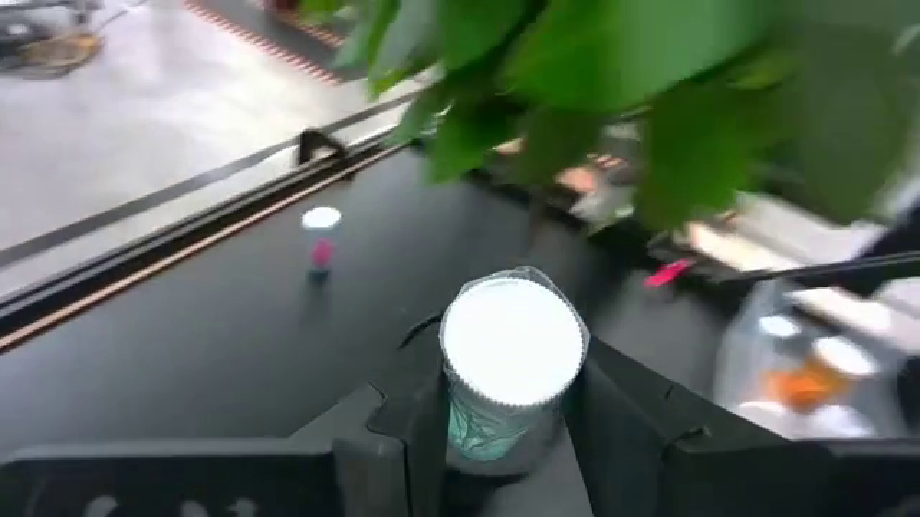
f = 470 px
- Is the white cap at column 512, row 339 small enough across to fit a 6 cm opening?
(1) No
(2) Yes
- 2
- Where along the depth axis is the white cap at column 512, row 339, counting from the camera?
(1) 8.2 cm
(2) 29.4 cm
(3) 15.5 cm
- 1
